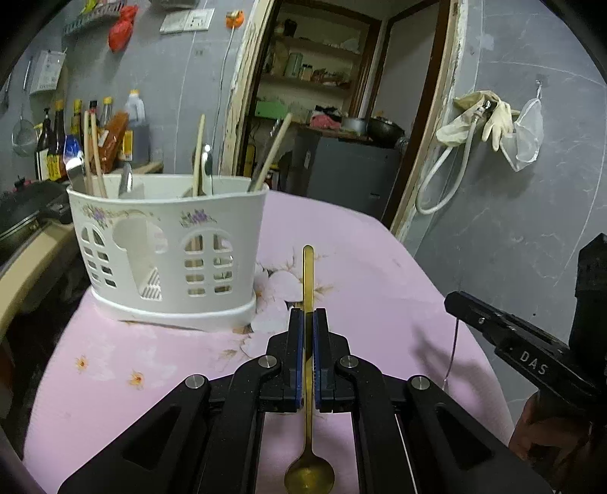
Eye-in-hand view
The spot at (x=140, y=121) and the spot at (x=185, y=247): which one is nearer to the camera? Answer: spot at (x=185, y=247)
What depth does the camera see the spot at (x=219, y=222) at in mm? Answer: 152
Say how much deeper the spot at (x=479, y=243) sits than the spot at (x=225, y=382). Give it in mm. Answer: 565
